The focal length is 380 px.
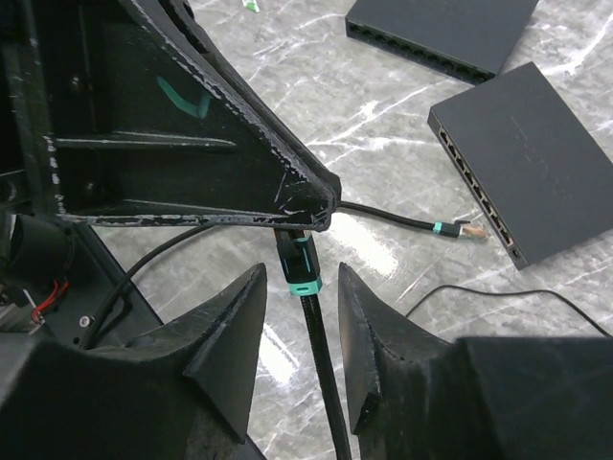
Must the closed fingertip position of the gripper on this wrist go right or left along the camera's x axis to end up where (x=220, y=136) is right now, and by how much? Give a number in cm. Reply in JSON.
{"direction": "left", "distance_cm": 2.3}

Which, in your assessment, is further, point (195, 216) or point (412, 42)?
point (412, 42)

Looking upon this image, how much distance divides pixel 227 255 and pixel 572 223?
28.9cm

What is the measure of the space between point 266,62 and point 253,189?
33.7 cm

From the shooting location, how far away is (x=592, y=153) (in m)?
0.301

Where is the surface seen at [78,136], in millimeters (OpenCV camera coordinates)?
(-68, -27, 108)

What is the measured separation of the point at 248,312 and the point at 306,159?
51mm

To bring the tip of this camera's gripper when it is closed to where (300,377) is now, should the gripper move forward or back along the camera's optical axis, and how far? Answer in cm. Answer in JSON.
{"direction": "forward", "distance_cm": 16.2}

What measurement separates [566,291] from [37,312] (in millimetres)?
471

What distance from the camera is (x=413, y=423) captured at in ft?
0.151

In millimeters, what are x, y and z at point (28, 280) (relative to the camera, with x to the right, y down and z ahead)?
(-252, 46, 329)

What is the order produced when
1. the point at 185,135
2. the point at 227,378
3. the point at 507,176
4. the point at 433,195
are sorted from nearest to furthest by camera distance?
the point at 227,378
the point at 185,135
the point at 507,176
the point at 433,195

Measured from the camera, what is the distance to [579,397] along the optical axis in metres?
0.030

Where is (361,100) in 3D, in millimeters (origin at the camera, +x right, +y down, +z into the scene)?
(48, -128, 376)

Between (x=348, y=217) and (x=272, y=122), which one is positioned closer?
(x=272, y=122)

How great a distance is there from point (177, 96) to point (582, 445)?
0.379 feet

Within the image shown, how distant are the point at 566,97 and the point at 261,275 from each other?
35.6 cm

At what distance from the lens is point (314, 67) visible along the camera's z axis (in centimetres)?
39.7

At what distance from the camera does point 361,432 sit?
7.0 cm

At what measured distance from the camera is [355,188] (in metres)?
0.351

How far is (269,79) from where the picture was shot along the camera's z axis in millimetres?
401

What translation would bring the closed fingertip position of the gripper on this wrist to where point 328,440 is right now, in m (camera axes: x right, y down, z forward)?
(0.017, 0.149, 0.146)

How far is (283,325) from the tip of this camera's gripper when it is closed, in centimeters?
18.9

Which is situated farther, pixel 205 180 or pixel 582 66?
pixel 582 66

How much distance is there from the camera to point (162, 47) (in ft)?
0.325

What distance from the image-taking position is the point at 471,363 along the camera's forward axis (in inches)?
1.26

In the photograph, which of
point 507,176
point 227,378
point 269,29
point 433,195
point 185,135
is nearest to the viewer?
point 227,378
